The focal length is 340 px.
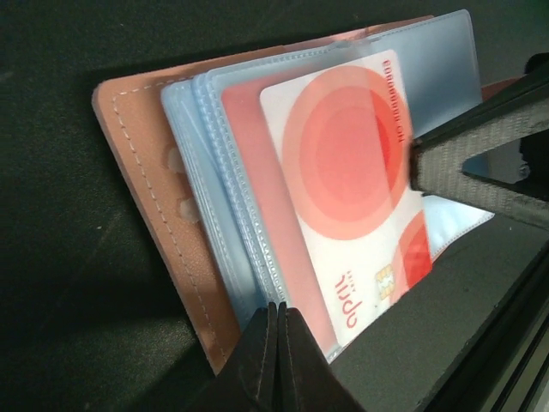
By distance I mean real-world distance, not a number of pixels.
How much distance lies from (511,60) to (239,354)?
262 millimetres

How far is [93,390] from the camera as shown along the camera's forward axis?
0.251 feet

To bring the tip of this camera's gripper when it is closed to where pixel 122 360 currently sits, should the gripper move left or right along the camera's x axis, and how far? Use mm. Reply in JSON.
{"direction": "left", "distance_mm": 37}

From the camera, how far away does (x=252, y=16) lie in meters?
0.103

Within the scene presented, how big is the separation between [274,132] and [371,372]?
0.106m

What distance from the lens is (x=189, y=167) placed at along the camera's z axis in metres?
0.078

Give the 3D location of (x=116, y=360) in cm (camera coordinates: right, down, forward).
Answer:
(-3.8, 3.6, 7.9)

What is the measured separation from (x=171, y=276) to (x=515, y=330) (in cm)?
25.6

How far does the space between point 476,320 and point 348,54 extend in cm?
17.0

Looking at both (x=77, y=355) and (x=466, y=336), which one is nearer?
(x=77, y=355)

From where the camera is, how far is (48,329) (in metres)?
0.071

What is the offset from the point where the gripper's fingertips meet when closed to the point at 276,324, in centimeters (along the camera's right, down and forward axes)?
(0.0, -0.5, -1.4)

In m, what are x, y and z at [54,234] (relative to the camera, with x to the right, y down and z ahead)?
(-0.048, 0.006, 0.072)

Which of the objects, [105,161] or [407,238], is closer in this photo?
[105,161]

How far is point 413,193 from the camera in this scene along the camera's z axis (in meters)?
0.123

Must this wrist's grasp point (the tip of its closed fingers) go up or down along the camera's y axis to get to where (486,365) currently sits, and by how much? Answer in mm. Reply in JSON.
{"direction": "down", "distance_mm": 67}

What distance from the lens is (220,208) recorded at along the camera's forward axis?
8.2cm

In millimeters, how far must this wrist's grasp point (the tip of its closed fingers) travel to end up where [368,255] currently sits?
38

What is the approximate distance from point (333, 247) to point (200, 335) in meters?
0.045

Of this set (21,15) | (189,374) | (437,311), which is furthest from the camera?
(437,311)

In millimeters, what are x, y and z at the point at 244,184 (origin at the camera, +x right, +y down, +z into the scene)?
(-7, -6, 83)

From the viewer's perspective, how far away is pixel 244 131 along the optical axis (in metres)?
0.083

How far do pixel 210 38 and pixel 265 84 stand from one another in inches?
0.95

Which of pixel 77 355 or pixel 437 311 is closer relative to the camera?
pixel 77 355

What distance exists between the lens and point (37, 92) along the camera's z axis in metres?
0.070

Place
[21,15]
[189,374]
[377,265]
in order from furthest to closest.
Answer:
[377,265], [189,374], [21,15]

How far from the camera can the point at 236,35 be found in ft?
0.325
